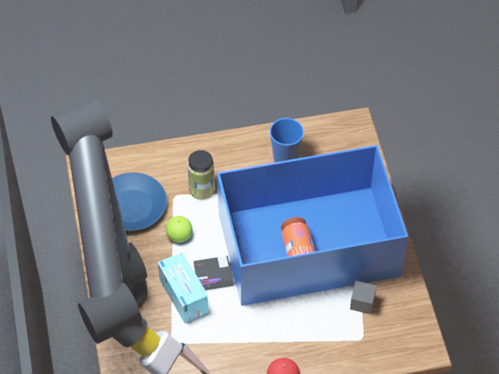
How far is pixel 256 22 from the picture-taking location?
4.505m

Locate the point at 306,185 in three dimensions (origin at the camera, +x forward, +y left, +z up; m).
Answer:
(3.318, -0.136, 0.005)

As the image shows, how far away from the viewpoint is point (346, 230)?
3317 mm

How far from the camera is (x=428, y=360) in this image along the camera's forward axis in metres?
3.122

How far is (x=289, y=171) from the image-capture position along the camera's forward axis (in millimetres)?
3256

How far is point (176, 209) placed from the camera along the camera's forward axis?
3.354 metres

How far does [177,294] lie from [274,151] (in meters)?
0.466

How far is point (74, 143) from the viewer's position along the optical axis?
2.810m

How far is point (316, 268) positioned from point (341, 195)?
29.7 centimetres

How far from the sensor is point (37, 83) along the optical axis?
435.7 centimetres

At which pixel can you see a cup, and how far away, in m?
(286, 139), 3.420 m

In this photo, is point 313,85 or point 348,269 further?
point 313,85

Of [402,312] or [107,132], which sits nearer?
[107,132]

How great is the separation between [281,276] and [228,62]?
141.3cm

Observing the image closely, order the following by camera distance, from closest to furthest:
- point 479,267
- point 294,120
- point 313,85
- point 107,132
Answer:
point 107,132 → point 294,120 → point 479,267 → point 313,85

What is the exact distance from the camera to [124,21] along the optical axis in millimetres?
4507

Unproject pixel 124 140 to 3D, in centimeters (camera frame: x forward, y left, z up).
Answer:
(423.0, 37.8, 14.0)

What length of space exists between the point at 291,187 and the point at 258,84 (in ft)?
3.594

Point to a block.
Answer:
[362,298]
